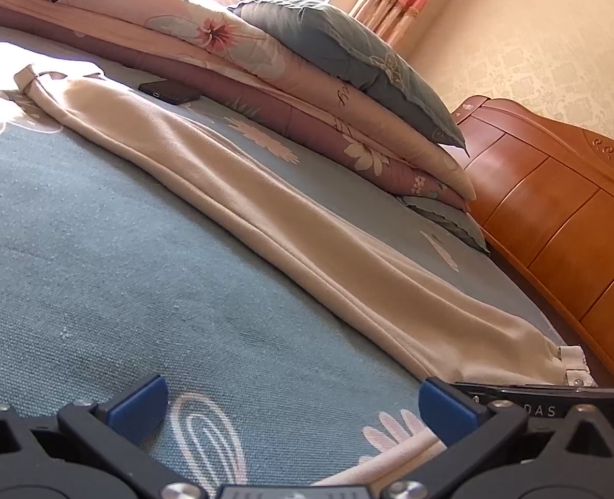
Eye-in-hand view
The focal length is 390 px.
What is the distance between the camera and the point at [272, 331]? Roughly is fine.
219 mm
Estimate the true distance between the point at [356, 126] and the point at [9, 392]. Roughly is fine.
926 mm
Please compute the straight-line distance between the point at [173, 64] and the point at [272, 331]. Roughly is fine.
691 mm
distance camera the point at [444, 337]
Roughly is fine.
340 mm
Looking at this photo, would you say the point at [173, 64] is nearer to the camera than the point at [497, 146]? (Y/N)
Y
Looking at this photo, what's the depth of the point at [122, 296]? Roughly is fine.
167 mm
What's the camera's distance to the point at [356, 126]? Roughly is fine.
921 mm
